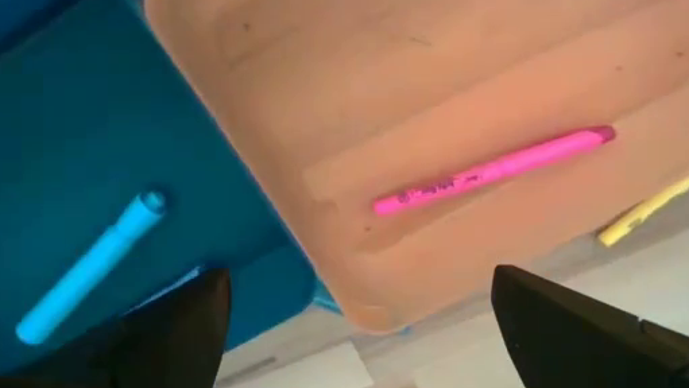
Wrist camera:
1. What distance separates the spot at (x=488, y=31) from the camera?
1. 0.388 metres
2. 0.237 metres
2.
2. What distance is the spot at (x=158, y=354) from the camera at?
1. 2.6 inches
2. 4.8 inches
1.
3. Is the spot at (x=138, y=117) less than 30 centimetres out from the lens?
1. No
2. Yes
2.
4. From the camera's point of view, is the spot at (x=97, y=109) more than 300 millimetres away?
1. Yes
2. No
2.
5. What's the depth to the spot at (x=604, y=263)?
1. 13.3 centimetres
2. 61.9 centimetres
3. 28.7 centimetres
3.
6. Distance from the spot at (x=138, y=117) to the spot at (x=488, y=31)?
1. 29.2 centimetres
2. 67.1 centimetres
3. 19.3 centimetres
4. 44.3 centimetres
3.
